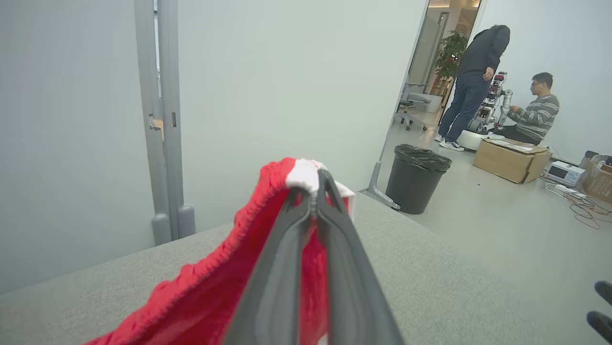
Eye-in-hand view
Q1. Report the depth value at the cardboard box at 509,160. Answer "can't see it" if you can't see it.
A1. About 2.3 meters.

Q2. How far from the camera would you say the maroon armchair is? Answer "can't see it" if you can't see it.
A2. can't see it

